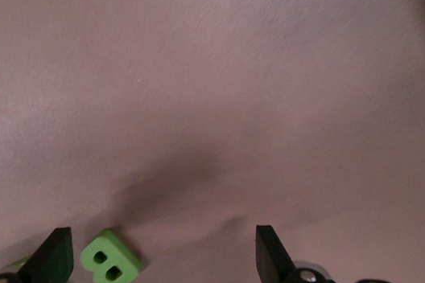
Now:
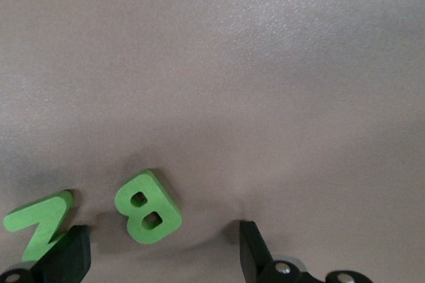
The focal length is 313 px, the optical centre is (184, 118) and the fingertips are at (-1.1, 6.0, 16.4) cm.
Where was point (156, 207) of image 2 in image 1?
[115, 262]
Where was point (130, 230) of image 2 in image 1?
[97, 282]
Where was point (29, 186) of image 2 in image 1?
[11, 251]
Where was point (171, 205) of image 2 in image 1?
[128, 260]
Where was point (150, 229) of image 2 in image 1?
[113, 280]
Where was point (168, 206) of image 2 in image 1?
[125, 260]
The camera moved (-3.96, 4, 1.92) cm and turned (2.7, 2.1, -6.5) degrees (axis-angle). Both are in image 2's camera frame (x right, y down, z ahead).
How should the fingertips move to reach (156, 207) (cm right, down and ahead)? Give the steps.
Match in image 1: (115, 262)
Lens distortion: small
Without the rotation = (115, 262) rotated by (-2.7, -2.1, 6.5) degrees = (84, 272)
Parallax in x = 84 - 156 = -72 px
Pixels from centre = 84 - 184 = -100 px
Depth = (focal length · move right - pixels from centre · move ahead) / parallax = (313 · (-3.96) - (-100) · 1.92) / (-72) = (-1239.48 - (-192)) / (-72) = -1047.48 / (-72) = 14.5 cm
Right of the camera = (x - centre x) · depth / focal length = (156 - 184) · 14.5 / 313 = -1.3 cm
Down from the camera = (y - centre y) · depth / focal length = (207 - 118) · 14.5 / 313 = 4.1 cm
Offset = (right, down, depth) - fingertips = (-1.3, 4.1, 14.5) - (-1.1, 6.0, 16.4) = (-0.2, -1.9, -1.9) cm
Between the fingers? no
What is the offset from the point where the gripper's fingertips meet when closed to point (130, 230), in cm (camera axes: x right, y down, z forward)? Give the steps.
Match in image 1: (97, 282)
Lens distortion: small
Without the rotation = (97, 282) rotated by (-2.7, -2.1, 6.5) degrees = (62, 291)
Parallax in x = 62 - 130 = -68 px
Pixels from centre = 62 - 184 = -122 px
Depth = (focal length · move right - pixels from centre · move ahead) / parallax = (313 · (-3.96) - (-122) · 1.92) / (-68) = (-1239.48 - (-234.24)) / (-68) = -1005.24 / (-68) = 14.8 cm
Right of the camera = (x - centre x) · depth / focal length = (130 - 184) · 14.8 / 313 = -2.6 cm
Down from the camera = (y - centre y) · depth / focal length = (230 - 118) · 14.8 / 313 = 5.3 cm
Offset = (right, down, depth) - fingertips = (-2.6, 5.3, 14.8) - (-1.1, 6.0, 16.4) = (-1.5, -0.7, -1.6) cm
Between the fingers? yes
